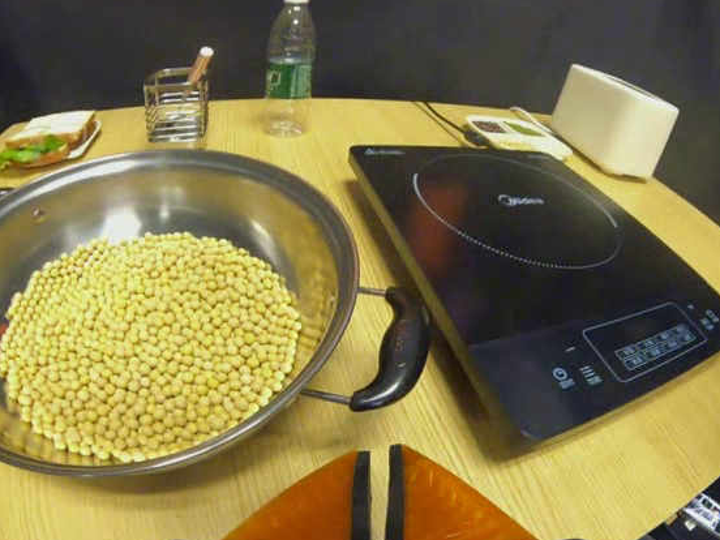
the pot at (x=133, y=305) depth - 24.7 centimeters
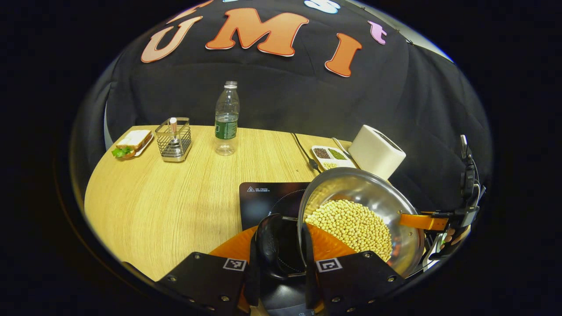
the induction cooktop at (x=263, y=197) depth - 23.0 centimeters
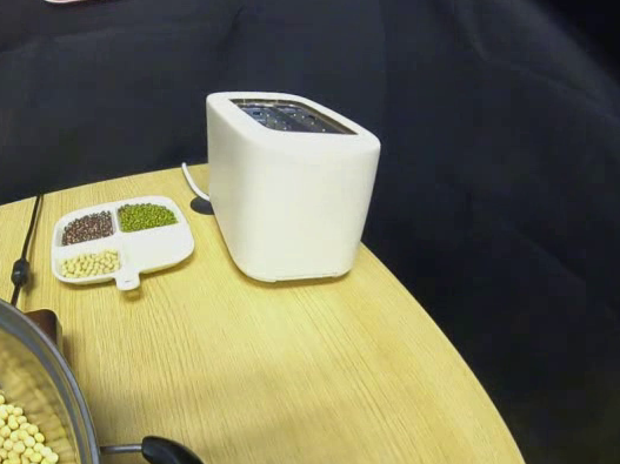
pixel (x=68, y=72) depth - 45.1 centimeters
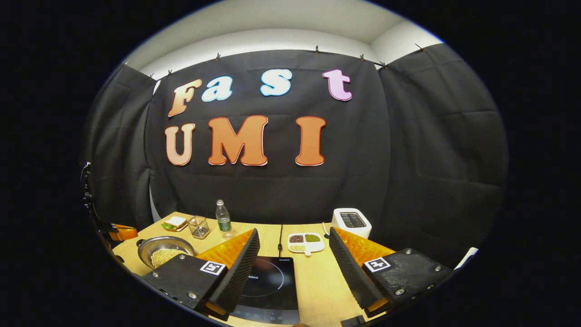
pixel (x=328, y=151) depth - 78.0 centimeters
